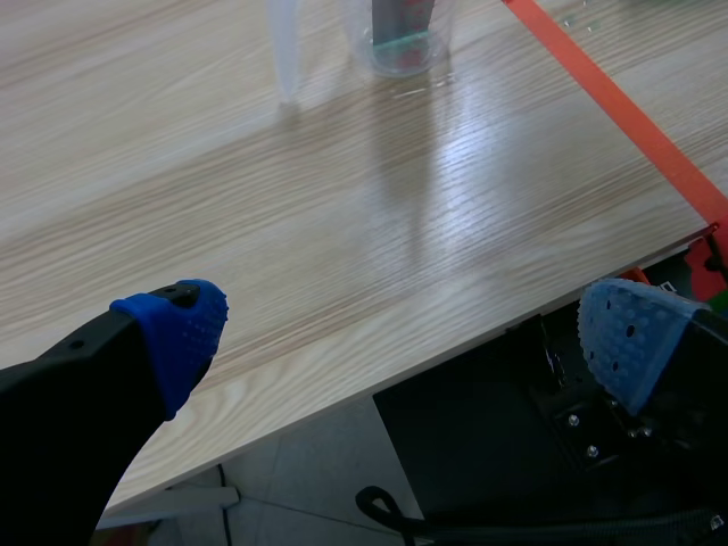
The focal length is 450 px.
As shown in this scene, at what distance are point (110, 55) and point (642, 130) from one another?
0.416 metres

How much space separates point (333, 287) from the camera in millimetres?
268

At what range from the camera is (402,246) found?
0.896ft

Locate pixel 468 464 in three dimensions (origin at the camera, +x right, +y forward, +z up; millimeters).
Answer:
(96, 428, -176)

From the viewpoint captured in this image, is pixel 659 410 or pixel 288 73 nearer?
pixel 659 410

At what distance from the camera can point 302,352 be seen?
0.837 ft

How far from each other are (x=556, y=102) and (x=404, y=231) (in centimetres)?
14.0

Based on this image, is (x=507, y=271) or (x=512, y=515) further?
(x=512, y=515)

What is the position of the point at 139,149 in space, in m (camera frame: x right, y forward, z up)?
(-0.170, 0.330, 0.098)

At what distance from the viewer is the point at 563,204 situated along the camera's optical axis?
0.887ft

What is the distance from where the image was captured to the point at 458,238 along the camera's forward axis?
270mm

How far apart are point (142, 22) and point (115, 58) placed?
45 millimetres

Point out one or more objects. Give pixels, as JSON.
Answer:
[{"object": "clear beaker", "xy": [404, 29]}]

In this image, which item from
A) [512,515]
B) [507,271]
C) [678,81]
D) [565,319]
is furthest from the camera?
[565,319]

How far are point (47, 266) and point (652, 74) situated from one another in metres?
0.430

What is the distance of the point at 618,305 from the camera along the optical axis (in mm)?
97

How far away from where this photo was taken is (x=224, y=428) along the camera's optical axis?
0.800ft

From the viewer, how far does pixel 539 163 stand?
0.284 metres
